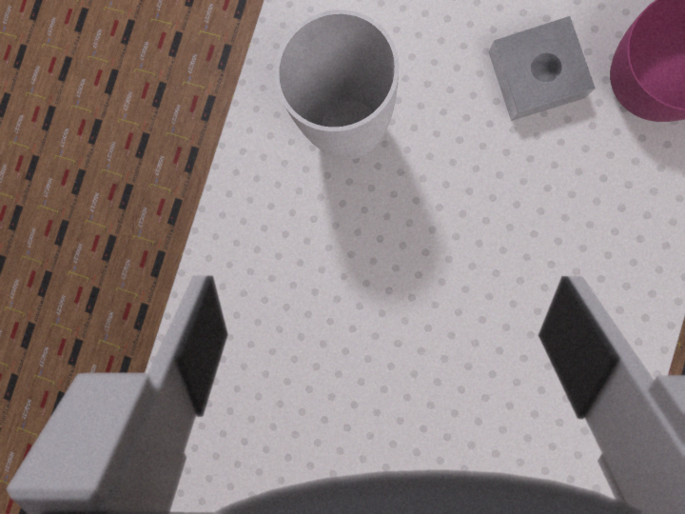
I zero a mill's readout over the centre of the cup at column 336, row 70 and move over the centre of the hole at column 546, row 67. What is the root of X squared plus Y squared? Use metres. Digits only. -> 0.21
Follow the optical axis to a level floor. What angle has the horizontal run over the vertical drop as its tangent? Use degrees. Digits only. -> 7
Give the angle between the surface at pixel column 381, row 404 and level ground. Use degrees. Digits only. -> 0
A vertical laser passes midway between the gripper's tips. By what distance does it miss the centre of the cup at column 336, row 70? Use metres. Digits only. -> 0.18
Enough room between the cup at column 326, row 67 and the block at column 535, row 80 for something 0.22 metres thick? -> No
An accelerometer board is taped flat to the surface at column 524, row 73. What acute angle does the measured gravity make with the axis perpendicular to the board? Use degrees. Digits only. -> 0
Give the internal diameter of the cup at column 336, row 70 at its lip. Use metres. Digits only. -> 0.09
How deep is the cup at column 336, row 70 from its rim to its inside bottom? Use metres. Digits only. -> 0.13
